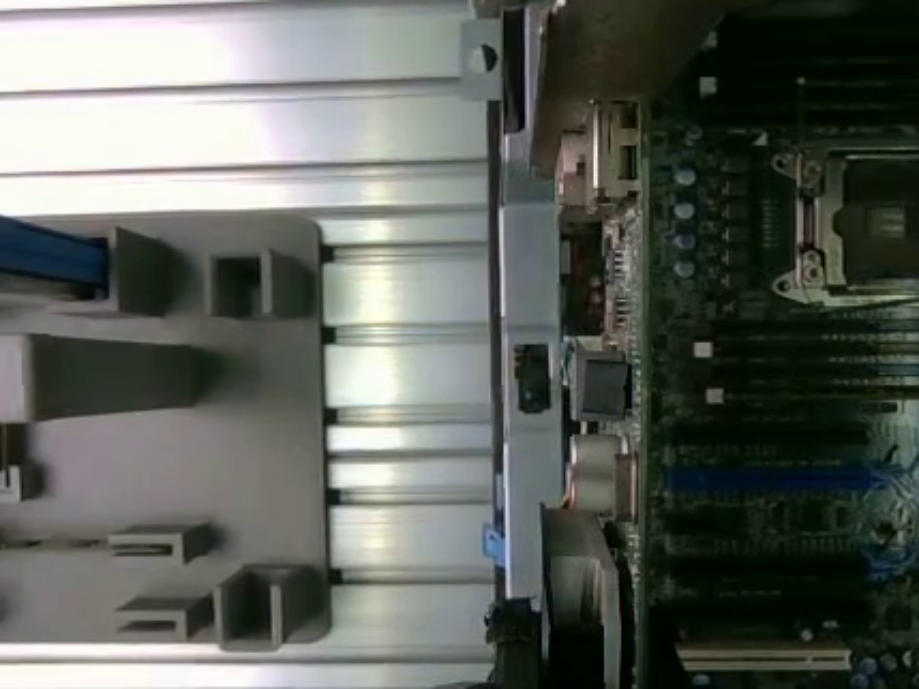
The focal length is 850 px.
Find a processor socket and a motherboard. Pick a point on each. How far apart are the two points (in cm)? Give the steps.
Processor socket: at (887, 208), depth ~ 37.9 cm
Motherboard: at (907, 266), depth ~ 38.0 cm
Offset across the image ~ 2.8 cm
Depth offset = 38.0 - 37.9 = 0.1 cm
Straight-line distance = sqrt(offset across the image**2 + depth offset**2) = sqrt(2.8**2 + 0.1**2) = 2.8 cm
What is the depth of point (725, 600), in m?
0.392
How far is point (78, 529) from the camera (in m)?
0.415
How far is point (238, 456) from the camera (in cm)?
41.2
